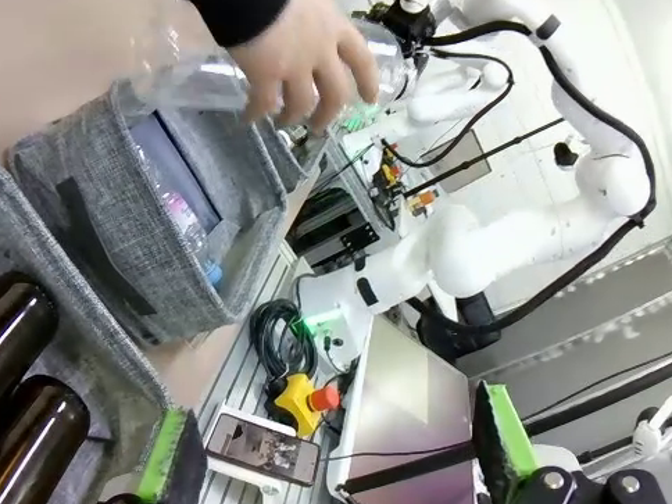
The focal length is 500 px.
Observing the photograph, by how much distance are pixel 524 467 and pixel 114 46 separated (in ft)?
2.110

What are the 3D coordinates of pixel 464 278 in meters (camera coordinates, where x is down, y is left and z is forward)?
(0.045, -0.227, 0.868)

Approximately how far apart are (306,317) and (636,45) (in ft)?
9.606

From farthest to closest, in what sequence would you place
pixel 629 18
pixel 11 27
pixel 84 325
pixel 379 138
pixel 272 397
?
pixel 629 18
pixel 379 138
pixel 272 397
pixel 11 27
pixel 84 325

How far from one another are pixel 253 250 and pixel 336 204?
171.6 cm

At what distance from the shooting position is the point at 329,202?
7.329ft

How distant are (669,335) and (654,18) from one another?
6.438 feet

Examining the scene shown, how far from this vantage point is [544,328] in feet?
11.111

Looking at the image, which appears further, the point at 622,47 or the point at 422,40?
the point at 622,47

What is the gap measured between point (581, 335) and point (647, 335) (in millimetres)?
482

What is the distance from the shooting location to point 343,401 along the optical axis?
0.991 metres

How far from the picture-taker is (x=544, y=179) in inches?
124.29

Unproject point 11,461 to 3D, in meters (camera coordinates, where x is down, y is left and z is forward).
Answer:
(0.110, 0.171, 0.210)

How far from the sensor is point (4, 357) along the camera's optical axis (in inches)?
9.07

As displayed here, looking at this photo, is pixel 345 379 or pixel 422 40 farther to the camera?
pixel 345 379

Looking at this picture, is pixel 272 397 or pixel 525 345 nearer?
pixel 272 397

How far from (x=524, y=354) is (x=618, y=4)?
2.430m

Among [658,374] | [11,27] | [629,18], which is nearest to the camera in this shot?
[11,27]

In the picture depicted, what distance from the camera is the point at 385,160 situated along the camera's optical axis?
220.1cm

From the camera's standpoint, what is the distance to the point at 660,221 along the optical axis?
3.181 metres

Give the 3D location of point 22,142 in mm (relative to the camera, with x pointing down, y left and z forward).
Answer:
(-96, 262, 360)

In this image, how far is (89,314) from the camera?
29.7cm

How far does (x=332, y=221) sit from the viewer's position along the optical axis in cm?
230.1
